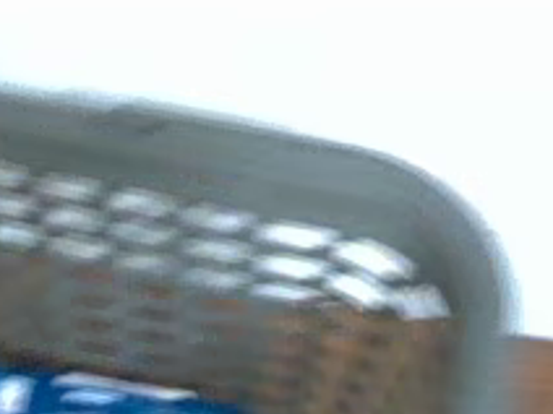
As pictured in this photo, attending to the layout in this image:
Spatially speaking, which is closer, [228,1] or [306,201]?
[306,201]

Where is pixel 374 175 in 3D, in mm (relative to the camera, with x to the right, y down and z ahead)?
(40, -12, 354)

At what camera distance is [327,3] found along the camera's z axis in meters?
0.430

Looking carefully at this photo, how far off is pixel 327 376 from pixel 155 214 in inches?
5.27

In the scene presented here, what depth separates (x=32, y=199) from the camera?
41.0cm

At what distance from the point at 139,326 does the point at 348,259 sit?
147 millimetres

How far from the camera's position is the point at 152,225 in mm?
405

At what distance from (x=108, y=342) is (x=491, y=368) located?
0.259 metres

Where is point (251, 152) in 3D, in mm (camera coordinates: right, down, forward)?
(-11, -23, 367)

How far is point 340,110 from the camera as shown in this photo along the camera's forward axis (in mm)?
486

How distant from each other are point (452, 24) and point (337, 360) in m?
0.177

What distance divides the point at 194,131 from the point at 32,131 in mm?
73

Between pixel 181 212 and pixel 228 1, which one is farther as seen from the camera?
pixel 228 1

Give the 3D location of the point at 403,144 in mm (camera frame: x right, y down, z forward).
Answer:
(72, -35, 498)

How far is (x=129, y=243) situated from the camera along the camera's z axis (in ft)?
1.381

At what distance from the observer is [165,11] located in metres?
0.449

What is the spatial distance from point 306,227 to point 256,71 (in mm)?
127

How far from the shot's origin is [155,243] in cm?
41.6

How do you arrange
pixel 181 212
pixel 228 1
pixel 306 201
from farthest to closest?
pixel 228 1, pixel 181 212, pixel 306 201

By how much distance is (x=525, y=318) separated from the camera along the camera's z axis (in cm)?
61.7

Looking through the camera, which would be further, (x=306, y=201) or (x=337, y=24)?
(x=337, y=24)

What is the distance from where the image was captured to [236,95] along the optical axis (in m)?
0.486

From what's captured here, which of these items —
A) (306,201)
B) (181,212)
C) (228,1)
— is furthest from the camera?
(228,1)
